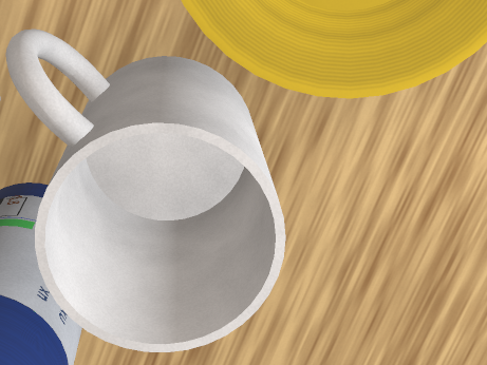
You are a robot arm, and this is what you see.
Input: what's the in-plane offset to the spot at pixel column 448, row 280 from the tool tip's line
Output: right: 10.3 centimeters and down: 11.0 centimeters
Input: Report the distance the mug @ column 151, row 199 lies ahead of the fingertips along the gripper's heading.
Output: approximately 18.1 centimeters
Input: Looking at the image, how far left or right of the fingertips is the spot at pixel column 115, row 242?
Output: left: 4.2 centimeters
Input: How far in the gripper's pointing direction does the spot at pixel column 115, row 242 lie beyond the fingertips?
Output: approximately 14.7 centimeters
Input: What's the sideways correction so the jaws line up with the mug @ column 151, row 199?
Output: left: 3.1 centimeters
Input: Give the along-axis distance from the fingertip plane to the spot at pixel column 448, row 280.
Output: approximately 18.9 centimeters
